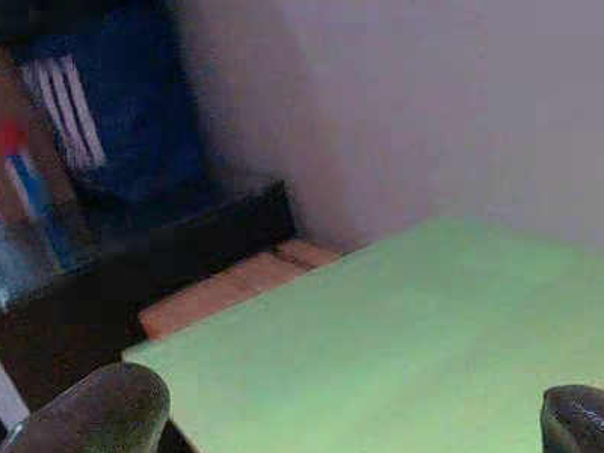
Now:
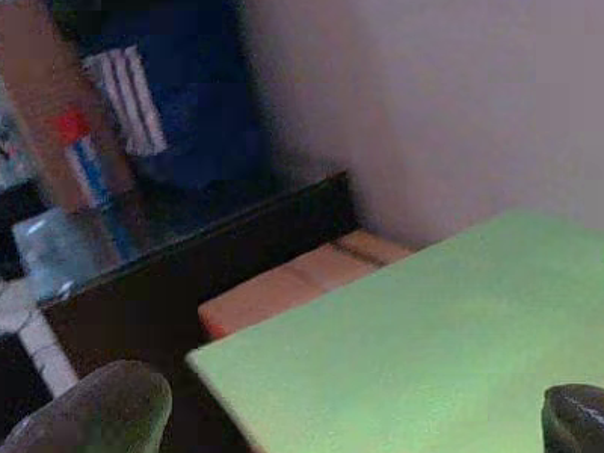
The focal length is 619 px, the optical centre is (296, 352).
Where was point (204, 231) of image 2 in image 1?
[144, 241]
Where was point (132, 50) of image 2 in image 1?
[68, 63]
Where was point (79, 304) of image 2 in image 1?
[18, 316]
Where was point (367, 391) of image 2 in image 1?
[297, 387]
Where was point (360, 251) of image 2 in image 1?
[295, 256]
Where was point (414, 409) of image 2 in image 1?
[340, 402]
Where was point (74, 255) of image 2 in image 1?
[14, 267]
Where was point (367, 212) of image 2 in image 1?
[304, 220]
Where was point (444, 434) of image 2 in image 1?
[368, 423]
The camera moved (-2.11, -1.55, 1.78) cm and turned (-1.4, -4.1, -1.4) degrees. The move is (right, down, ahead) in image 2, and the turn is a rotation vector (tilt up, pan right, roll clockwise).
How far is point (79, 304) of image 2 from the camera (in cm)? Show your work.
In image 1: (18, 316)
Lens distortion: small
Without the rotation = (18, 316) rotated by (1.4, 4.1, 1.4) degrees = (70, 296)
Shift in x = 70 - 79 = -9 px, too small to triangulate
Estimated depth ≈ 86.2 cm
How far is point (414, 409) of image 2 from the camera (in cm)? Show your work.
In image 1: (340, 402)
Lens distortion: small
Without the rotation = (340, 402) rotated by (1.4, 4.1, 1.4) degrees = (384, 389)
Shift in x = 384 - 414 = -30 px
Pixels from centre = 384 - 296 = 88 px
Depth = (focal length × move right - pixels from centre × move ahead) / shift = (619 × (-2.11) - 88 × 1.78) / (-30) = (-1306.09 - 156.64) / (-30) = -1462.73 / (-30) = 48.8 cm
